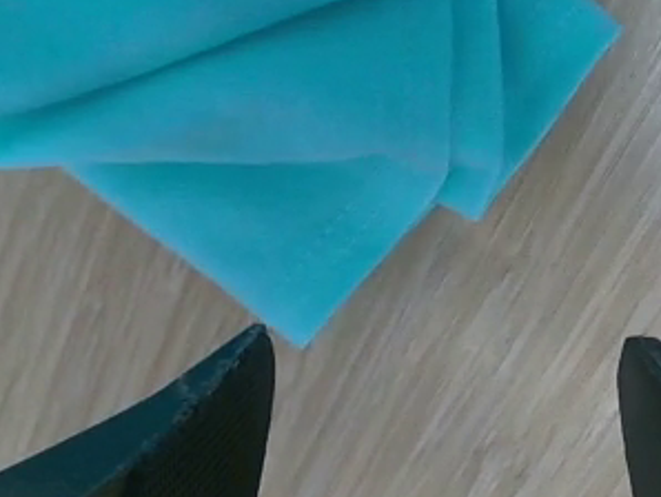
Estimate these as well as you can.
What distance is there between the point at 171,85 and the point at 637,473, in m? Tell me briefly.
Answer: It's about 0.116 metres.
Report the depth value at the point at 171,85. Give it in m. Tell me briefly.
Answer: 0.181 metres, roughly.
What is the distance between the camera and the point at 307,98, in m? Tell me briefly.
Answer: Around 0.178 metres.
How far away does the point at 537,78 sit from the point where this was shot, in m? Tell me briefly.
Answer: That's 0.178 metres.
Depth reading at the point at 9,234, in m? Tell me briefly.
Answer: Around 0.231 metres.
